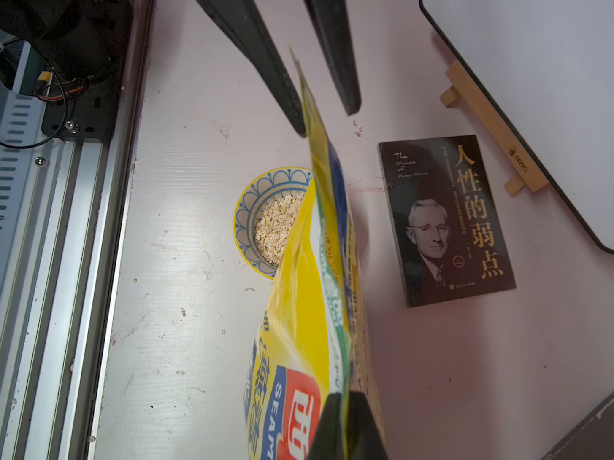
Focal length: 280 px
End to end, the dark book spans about 20.6 cm.
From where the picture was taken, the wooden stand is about 37.8 cm away.
